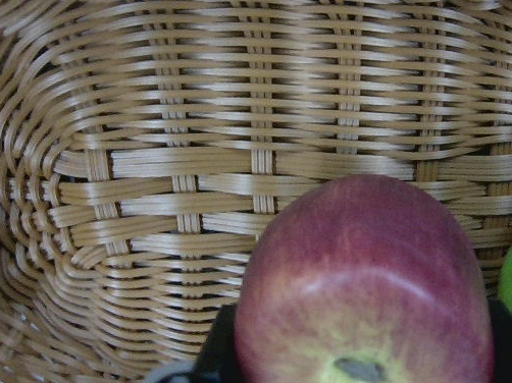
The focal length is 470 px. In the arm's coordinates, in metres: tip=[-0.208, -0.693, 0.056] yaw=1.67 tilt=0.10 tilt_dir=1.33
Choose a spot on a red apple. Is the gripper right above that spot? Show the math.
Red apple: pixel (361, 301)
Spot straight below the gripper: (359, 321)
Offset right in the image ≈ -0.005 m
Offset up in the image ≈ 0.026 m
Image right, in the arm's axes = (cos(yaw), sin(yaw)) = (cos(1.67), sin(1.67)) = (-0.099, 0.995)
Image up, in the arm's axes = (-sin(yaw), cos(yaw)) = (-0.995, -0.099)
Move = offset right × image right + offset up × image up = -0.005 × (-0.099, 0.995) + 0.026 × (-0.995, -0.099) = (-0.025, -0.008) m
Goal = tip + move = (-0.208, -0.693) + (-0.025, -0.008) = (-0.233, -0.701) m
Length of the move = √((-0.025)² + (-0.008)²) = 0.026 m
Lined up (within 0.02 m)? 0.026 ≥ 0.02, so no
